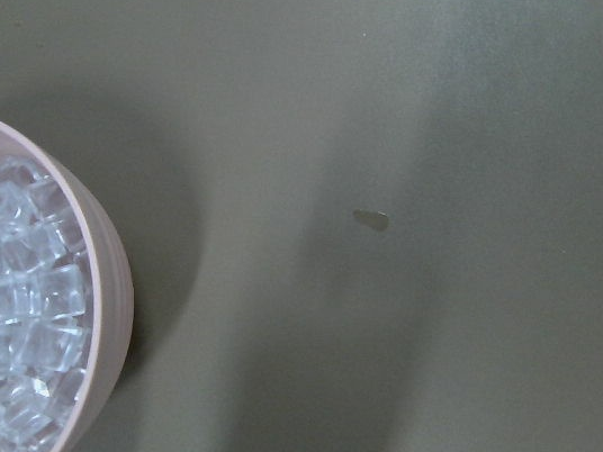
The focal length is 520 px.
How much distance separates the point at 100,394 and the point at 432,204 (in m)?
0.20

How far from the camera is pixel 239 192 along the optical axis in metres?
0.33

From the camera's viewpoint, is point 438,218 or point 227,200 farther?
point 227,200

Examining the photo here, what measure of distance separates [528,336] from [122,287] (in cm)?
21.9

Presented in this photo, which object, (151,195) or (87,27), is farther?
(87,27)

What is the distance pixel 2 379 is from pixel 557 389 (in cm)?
29.4

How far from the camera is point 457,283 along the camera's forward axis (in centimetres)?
29.6

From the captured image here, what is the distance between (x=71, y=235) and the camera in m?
0.28

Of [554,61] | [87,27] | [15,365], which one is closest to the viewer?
[15,365]

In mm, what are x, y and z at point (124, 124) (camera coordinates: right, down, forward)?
(-116, -67, 345)

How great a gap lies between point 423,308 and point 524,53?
0.16 metres

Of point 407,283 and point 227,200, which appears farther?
point 227,200

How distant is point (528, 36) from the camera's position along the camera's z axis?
0.30 m

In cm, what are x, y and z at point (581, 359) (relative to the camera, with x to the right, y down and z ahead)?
(15.3, 7.3, 28.0)

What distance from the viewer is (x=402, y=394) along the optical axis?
0.969 ft

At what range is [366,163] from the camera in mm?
313

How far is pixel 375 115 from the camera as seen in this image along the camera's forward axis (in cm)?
31.5

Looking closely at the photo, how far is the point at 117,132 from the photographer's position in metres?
0.35

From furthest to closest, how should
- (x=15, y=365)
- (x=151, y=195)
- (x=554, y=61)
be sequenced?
(x=151, y=195), (x=554, y=61), (x=15, y=365)

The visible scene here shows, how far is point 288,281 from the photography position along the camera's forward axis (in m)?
0.31

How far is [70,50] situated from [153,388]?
0.760 feet

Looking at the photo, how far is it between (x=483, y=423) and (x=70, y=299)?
23.0 cm

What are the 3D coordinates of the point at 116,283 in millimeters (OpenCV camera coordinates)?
(-89, 28, 255)
